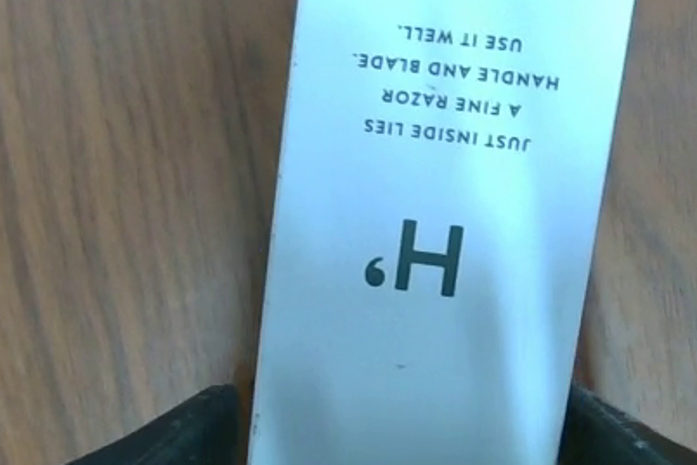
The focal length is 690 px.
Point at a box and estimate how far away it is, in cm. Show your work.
Location: (462, 28)
Edges: (281, 162), (599, 207)
Size in the image = sqrt((599 - 281)^2 + (207 - 162)^2) = 321 px
True size ≈ 5.5 cm
Depth = focal length * true size / size in the image = 690 * 5.5 / 321 = 11.8 cm
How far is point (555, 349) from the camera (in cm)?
11.8
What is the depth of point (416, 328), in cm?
11.9
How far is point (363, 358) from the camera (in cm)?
12.0
